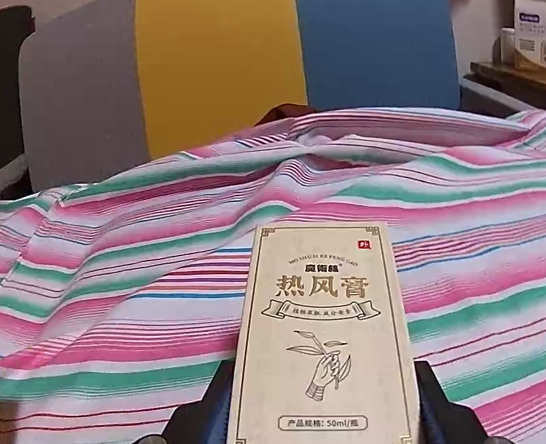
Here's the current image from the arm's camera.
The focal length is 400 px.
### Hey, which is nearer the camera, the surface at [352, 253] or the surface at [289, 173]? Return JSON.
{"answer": "surface at [352, 253]"}

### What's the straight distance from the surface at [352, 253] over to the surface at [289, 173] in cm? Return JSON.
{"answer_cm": 22.8}

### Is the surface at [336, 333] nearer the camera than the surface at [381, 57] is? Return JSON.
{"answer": true}

